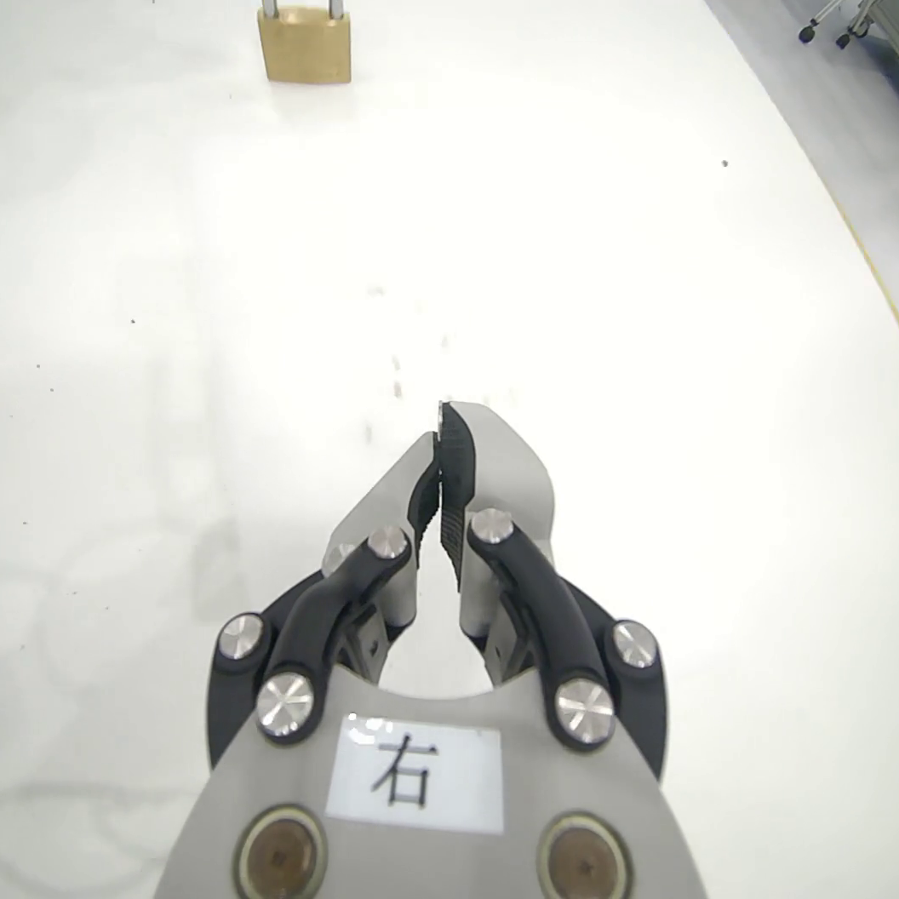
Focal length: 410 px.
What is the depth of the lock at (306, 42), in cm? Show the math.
Physical span ≈ 4.5 cm
Opposite edges: (260, 42), (350, 42)
Apparent span = 350 - 260 = 90 px
Depth = focal length · physical span / apparent span = 410 · 4.5 / 90 = 20.5 cm
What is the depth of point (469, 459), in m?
0.10
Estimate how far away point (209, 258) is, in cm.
18.7
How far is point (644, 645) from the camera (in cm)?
6.8
